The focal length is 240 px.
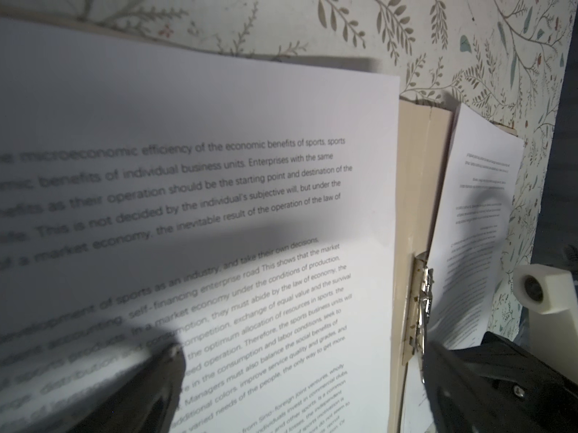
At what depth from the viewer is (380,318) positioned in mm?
174

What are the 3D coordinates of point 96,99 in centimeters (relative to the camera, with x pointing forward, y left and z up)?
(7.4, 5.6, 3.2)

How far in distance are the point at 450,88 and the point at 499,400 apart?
0.652 feet

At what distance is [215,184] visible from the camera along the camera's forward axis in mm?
96

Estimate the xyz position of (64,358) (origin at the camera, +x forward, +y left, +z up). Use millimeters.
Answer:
(79, 69, -41)

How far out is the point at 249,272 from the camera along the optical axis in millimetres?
109

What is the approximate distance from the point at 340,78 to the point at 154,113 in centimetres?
8.7

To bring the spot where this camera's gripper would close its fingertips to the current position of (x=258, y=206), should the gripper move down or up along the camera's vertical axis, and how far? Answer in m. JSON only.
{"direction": "up", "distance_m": 0.055}

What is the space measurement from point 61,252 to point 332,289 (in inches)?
4.56

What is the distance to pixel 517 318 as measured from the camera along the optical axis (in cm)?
47.0

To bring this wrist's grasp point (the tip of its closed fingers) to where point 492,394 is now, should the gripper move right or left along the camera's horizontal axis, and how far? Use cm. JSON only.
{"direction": "right", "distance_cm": 5.2}

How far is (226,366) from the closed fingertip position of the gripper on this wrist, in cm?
3.8

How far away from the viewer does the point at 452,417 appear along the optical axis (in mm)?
77

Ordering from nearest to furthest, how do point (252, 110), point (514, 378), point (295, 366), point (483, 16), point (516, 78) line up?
point (252, 110) → point (295, 366) → point (514, 378) → point (483, 16) → point (516, 78)

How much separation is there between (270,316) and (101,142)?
92 mm

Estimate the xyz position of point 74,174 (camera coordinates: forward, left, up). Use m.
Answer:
(0.074, 0.062, 0.011)

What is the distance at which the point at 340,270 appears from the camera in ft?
0.461

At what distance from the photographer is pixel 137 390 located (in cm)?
7.2

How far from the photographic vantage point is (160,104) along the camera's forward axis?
0.083m

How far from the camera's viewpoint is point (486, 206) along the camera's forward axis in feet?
0.864

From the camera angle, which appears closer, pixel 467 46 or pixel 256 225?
pixel 256 225

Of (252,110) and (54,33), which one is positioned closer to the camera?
(54,33)

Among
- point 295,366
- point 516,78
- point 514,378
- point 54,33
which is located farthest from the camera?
point 516,78

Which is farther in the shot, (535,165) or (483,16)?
(535,165)

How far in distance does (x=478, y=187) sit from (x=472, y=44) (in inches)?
4.83

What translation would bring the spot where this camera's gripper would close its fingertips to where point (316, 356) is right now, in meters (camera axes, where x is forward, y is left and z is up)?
(0.048, -0.012, -0.026)

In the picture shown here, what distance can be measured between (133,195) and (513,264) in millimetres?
534
